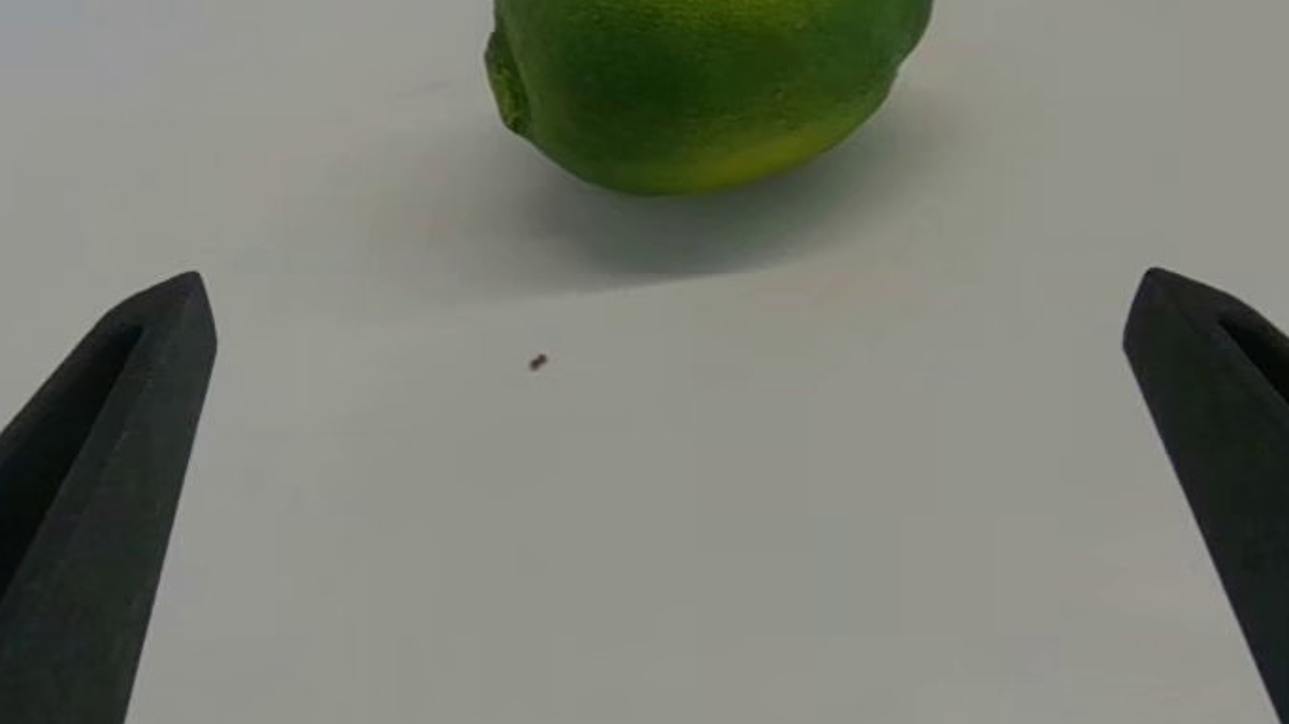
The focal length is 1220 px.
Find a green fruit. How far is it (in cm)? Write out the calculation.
Position in the image: (715, 14)
Edges: (492, 16), (930, 16)
Apparent span = 930 - 492 = 438 px
True span: about 8.4 cm
Distance from the camera = focal length * true span / apparent span = 1220 * 8.4 / 438 = 23.4 cm
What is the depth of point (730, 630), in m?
0.191
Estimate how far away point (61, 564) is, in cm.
8.2
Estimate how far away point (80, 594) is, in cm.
8.5
